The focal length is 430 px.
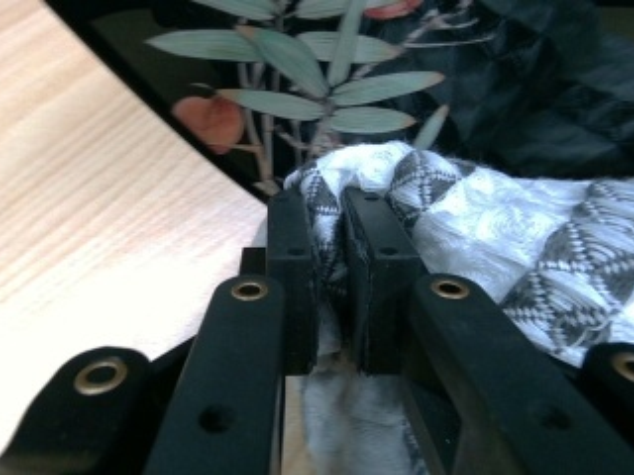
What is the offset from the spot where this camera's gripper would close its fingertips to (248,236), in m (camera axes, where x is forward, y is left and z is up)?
(0.022, 0.019, -0.004)

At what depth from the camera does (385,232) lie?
0.09 m

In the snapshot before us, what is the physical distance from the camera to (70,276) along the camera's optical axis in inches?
4.93

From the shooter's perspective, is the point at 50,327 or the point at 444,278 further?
the point at 50,327

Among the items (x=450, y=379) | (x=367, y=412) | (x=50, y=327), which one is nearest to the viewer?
(x=450, y=379)

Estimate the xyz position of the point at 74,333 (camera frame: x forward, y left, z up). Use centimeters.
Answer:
(11.7, 6.9, -2.7)

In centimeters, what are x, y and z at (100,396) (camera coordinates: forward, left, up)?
(5.5, 2.9, -2.1)

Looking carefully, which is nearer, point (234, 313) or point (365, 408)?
point (234, 313)

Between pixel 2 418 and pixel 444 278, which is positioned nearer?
pixel 444 278

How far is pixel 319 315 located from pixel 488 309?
3.8cm

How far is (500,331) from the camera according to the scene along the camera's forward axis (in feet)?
0.21

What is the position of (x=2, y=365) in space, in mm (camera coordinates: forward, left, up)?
(113, 87, -35)

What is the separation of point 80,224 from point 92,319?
33 millimetres

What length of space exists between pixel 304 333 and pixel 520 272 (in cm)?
4.9

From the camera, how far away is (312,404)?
3.70 inches

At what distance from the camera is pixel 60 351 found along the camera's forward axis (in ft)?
0.38

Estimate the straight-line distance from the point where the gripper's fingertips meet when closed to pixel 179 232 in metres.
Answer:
0.05

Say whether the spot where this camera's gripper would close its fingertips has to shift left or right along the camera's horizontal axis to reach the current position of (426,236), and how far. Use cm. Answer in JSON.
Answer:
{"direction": "right", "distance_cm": 2.7}

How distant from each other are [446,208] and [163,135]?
0.10 m

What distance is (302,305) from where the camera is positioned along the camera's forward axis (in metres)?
0.08

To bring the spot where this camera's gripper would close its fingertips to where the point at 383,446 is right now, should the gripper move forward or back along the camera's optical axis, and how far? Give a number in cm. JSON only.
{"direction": "back", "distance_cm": 1.7}

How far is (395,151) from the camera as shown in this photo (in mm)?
117

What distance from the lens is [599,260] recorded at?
0.308 ft

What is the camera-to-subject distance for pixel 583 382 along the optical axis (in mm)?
63

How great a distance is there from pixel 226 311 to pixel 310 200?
0.05m

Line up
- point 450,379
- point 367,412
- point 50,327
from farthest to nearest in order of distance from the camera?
point 50,327 → point 367,412 → point 450,379
